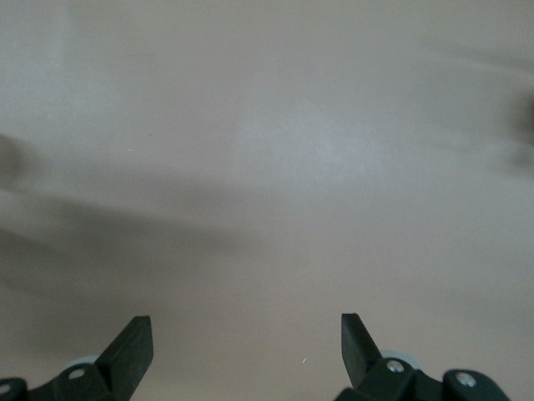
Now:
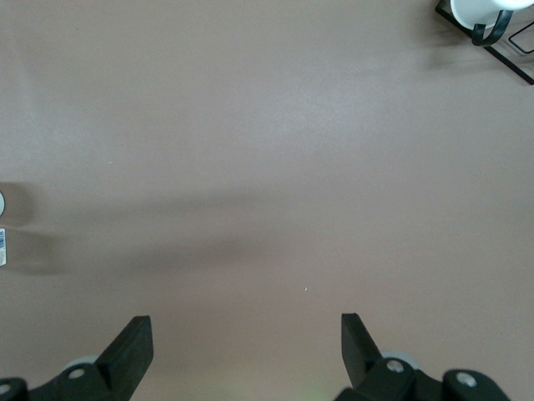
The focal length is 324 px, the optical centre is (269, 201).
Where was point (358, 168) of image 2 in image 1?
[404, 245]
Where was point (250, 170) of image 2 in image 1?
[287, 209]
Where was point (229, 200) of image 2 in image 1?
[252, 235]
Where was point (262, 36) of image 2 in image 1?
[349, 69]
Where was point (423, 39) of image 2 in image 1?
[517, 131]
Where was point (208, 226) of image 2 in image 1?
[217, 257]
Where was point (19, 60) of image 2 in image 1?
[65, 1]
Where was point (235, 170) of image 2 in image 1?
[270, 205]
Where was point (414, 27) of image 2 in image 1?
[512, 115]
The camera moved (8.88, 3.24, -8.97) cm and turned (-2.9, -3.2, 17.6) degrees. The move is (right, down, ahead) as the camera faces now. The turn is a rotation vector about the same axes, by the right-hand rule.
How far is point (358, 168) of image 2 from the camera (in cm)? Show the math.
In image 1: (404, 245)
Lens distortion: small
Without the rotation = (404, 245) rotated by (2.9, 3.2, -17.6) degrees = (430, 183)
Parallax in x = 430 - 358 = 72 px
Pixels from centre = 430 - 269 = 161 px
Depth = (focal length * move right - pixels from centre * move ahead) / parallax = (324 * 8.88 - 161 * (-8.97)) / 72 = (2877.12 - (-1444.17)) / 72 = 4321.29 / 72 = 60.0 cm
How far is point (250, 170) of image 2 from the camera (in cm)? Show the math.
In image 1: (287, 209)
Lens distortion: small
Without the rotation = (287, 209) rotated by (2.9, 3.2, -17.6) degrees = (304, 184)
Parallax in x = 304 - 250 = 54 px
Pixels from centre = 304 - 269 = 35 px
Depth = (focal length * move right - pixels from centre * move ahead) / parallax = (324 * 8.88 - 35 * (-8.97)) / 54 = (2877.12 - (-313.95)) / 54 = 3191.07 / 54 = 59.1 cm
